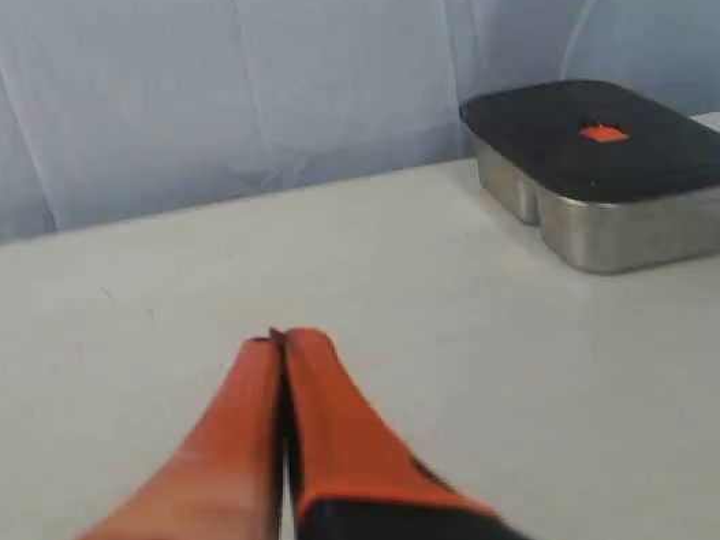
Question: The black lid at 597,171 sits on which side of the fingers, left or right? Answer in JSON.
Answer: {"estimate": "right"}

Question: Along the tool's pointing axis, how far past the tip is the black lid at 597,171 in centimeters? Roughly is fine. Answer in JSON.
Answer: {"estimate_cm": 37}

